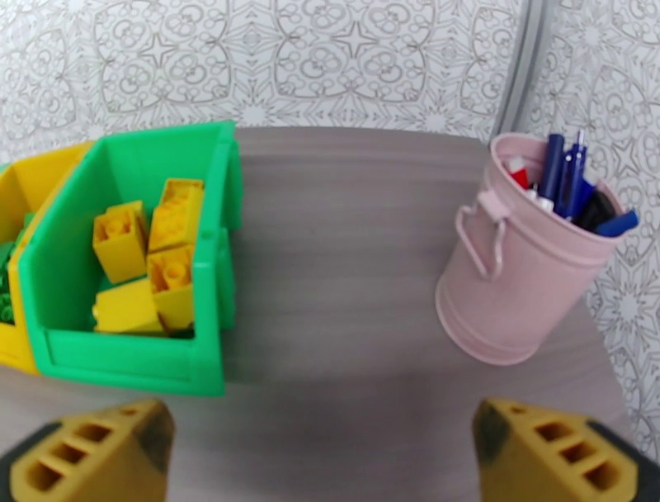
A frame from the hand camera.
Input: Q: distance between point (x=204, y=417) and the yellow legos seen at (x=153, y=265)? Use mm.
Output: 91 millimetres
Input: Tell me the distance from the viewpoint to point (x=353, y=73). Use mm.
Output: 382 millimetres
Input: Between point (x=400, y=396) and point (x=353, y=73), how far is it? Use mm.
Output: 364 millimetres
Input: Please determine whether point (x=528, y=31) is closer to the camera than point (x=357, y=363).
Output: No
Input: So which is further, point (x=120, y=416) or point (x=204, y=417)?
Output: Point (x=204, y=417)
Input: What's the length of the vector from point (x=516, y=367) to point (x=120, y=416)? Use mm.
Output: 221 millimetres
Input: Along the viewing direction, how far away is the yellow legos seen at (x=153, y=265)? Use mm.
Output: 181 millimetres
